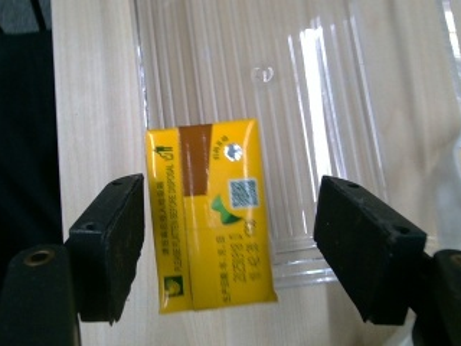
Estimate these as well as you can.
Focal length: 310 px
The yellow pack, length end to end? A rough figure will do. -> 2 in
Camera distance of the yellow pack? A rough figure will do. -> 4 in
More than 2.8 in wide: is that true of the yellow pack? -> no
